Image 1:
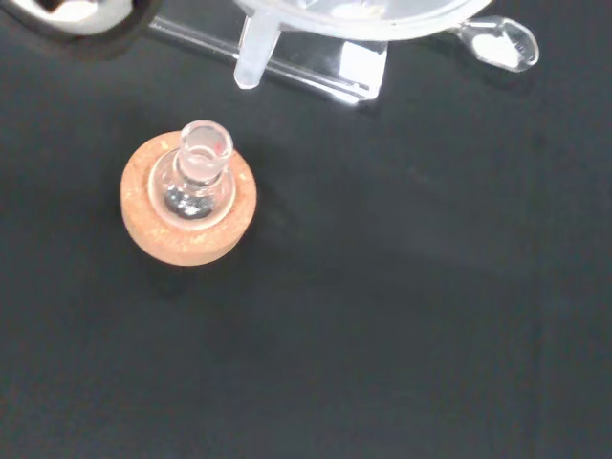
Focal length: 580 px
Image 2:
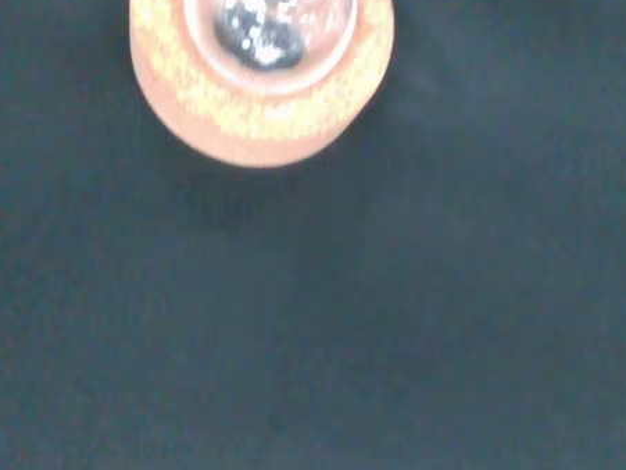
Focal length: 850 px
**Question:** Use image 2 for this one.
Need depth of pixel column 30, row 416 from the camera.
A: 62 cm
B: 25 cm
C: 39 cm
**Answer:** B

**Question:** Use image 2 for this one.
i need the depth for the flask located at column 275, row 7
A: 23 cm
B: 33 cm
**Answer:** A

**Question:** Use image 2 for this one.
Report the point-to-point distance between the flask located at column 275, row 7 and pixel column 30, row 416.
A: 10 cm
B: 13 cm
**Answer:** B

